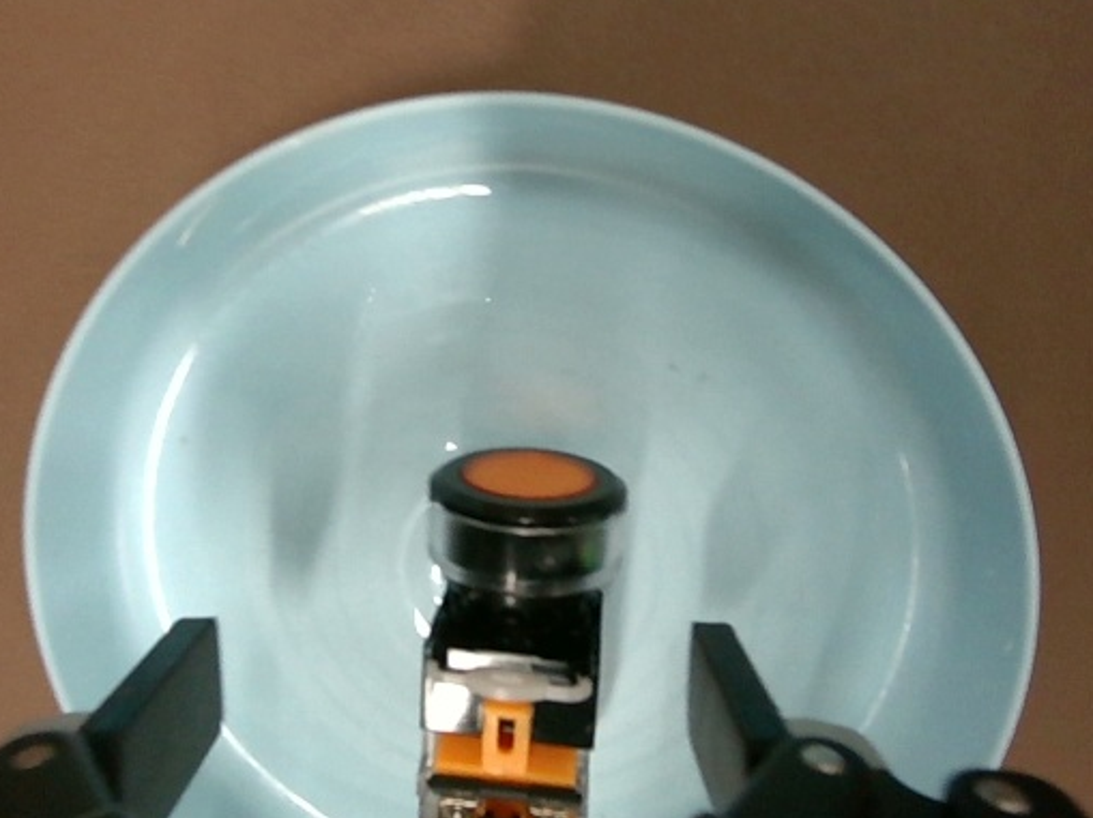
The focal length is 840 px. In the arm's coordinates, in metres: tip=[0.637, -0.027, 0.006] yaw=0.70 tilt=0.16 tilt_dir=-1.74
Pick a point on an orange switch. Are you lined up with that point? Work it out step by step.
Orange switch: at (512, 670)
Where the gripper would land: (454, 671)
Offset right in the image ≈ 0.015 m
Offset up in the image ≈ 0.016 m
Image right, in the arm's axes = (cos(yaw), sin(yaw)) = (cos(0.70), sin(0.70)) = (0.765, 0.644)
Image up, in the arm's axes = (-sin(yaw), cos(yaw)) = (-0.644, 0.765)
Move = offset right * image right + offset up * image up = 0.015 * (0.765, 0.644) + 0.016 * (-0.644, 0.765) = (0.001, 0.022) m
Target = tip + move = (0.637, -0.027) + (0.001, 0.022) = (0.638, -0.005) m
Distance to move = sqrt(0.001^2 + 0.022^2) = 0.022 m
Lined up (within 0.02 m)? 0.022 >= 0.02, so no
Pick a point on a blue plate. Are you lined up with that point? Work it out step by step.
Blue plate: at (243, 391)
Where the gripper would land: (454, 671)
Offset right in the image ≈ -0.040 m
Offset up in the image ≈ 0.056 m
Image right, in the arm's axes = (cos(yaw), sin(yaw)) = (cos(0.70), sin(0.70)) = (0.765, 0.644)
Image up, in the arm's axes = (-sin(yaw), cos(yaw)) = (-0.644, 0.765)
Move = offset right * image right + offset up * image up = -0.040 * (0.765, 0.644) + 0.056 * (-0.644, 0.765) = (-0.067, 0.017) m
Target = tip + move = (0.637, -0.027) + (-0.067, 0.017) = (0.570, -0.010) m
Distance to move = sqrt((-0.067)^2 + 0.017^2) = 0.069 m
Lined up (within 0.02 m)? 0.069 >= 0.02, so no
